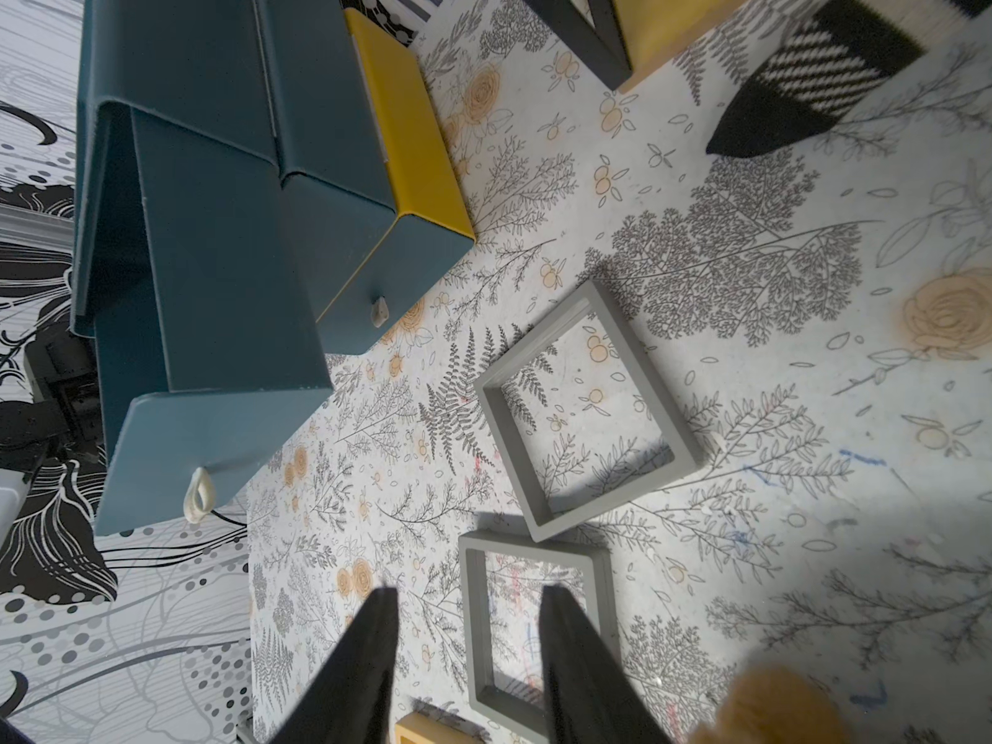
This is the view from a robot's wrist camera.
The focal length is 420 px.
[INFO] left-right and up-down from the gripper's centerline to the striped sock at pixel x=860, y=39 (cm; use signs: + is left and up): (-14.3, 12.2)
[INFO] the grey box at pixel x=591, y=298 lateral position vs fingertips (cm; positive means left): -6.9
